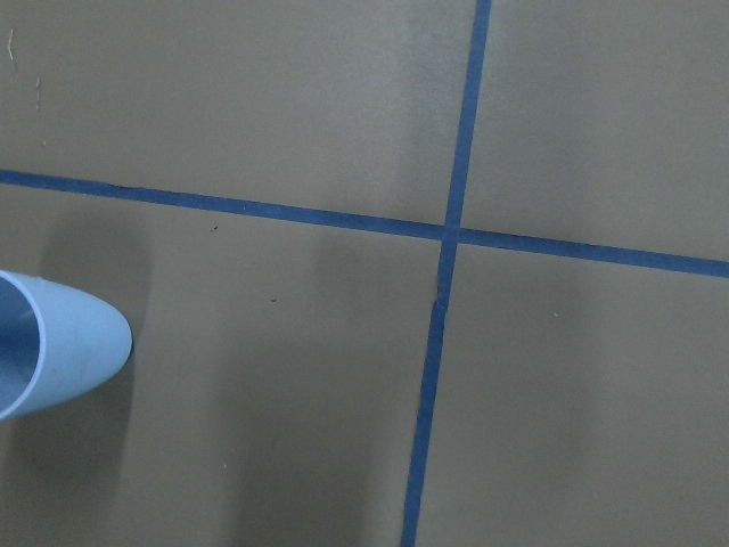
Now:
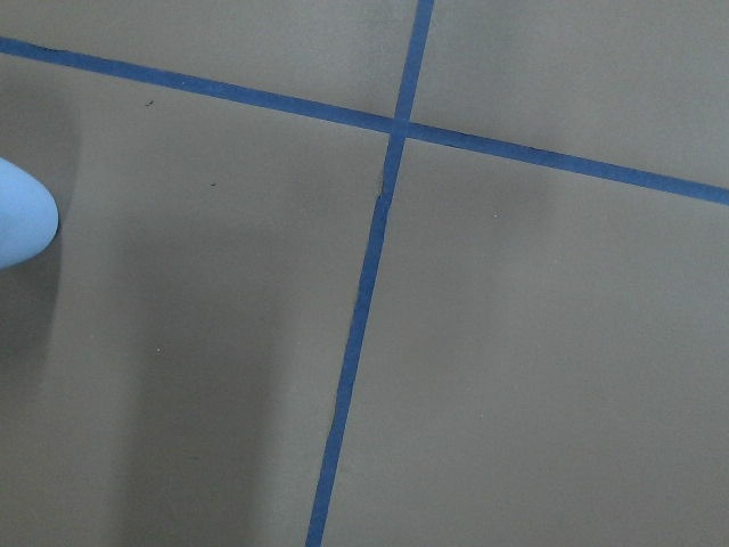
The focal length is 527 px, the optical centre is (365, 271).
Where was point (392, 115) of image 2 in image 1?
[443, 223]
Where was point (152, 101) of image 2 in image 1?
[216, 227]
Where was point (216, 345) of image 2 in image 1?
[282, 460]
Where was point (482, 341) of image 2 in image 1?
[554, 446]
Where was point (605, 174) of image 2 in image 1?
[666, 266]
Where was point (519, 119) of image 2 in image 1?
[570, 217]
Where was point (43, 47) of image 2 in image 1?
[120, 185]
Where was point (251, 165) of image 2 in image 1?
[309, 280]
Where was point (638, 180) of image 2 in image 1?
[703, 269]
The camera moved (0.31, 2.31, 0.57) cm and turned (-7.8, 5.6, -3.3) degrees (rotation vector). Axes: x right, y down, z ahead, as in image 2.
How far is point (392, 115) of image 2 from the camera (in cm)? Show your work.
Match in image 1: (443, 223)
Lens distortion: small
Without the rotation = (443, 223) rotated by (7.8, -5.6, 3.3) degrees = (397, 153)
Parallax in y = 153 - 115 = 38 px
Pixels from centre = 153 - 271 = -118 px
Depth = (focal length * move down - pixels from centre * move ahead) / parallax = (527 * 2.31 - (-118) * 0.57) / 38 = (1217.37 - (-67.26)) / 38 = 1284.63 / 38 = 33.8 cm
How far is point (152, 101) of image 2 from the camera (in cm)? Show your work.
Match in image 1: (216, 227)
Lens distortion: small
Without the rotation = (216, 227) rotated by (7.8, -5.6, 3.3) degrees = (160, 140)
Parallax in y = 140 - 101 = 39 px
Pixels from centre = 140 - 271 = -131 px
Depth = (focal length * move down - pixels from centre * move ahead) / parallax = (527 * 2.31 - (-131) * 0.57) / 39 = (1217.37 - (-74.67)) / 39 = 1292.04 / 39 = 33.1 cm
